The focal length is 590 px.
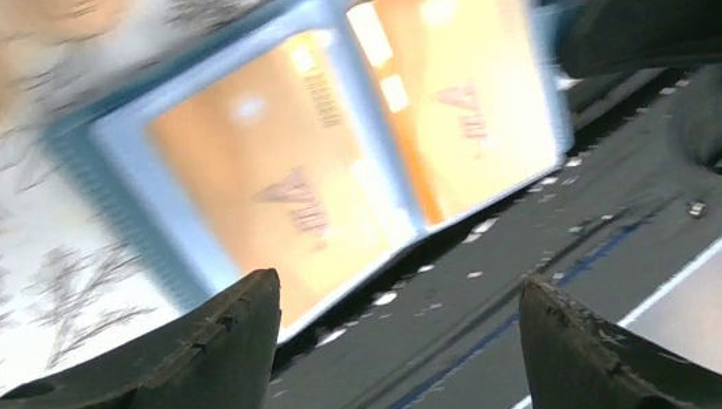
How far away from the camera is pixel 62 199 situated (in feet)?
0.560

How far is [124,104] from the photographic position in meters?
0.164

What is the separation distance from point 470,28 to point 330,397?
0.159m

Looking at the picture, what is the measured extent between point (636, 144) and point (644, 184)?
25mm

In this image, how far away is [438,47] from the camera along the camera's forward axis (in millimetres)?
185

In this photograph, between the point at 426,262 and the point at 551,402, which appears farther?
the point at 426,262

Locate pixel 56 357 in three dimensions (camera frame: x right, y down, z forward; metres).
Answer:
(-0.095, 0.048, 0.191)

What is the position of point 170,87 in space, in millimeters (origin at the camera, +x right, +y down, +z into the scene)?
(-52, -32, 166)

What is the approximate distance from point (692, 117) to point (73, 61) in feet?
0.849

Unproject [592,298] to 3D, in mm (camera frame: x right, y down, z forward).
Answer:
(119, 48, 295)

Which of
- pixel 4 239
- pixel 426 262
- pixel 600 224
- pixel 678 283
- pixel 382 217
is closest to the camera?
pixel 4 239

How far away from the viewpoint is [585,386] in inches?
3.65

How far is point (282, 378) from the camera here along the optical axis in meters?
0.234

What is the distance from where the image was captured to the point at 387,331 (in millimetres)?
247

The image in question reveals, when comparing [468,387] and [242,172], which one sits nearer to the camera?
[242,172]

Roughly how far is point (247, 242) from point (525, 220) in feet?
0.410

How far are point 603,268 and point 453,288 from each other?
0.089 metres

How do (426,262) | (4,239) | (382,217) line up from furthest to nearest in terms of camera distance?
(426,262)
(382,217)
(4,239)

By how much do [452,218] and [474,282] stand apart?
5.1cm

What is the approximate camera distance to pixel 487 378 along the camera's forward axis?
285mm

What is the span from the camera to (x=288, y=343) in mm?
229

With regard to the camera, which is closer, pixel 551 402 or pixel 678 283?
pixel 551 402

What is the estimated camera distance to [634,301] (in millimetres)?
313
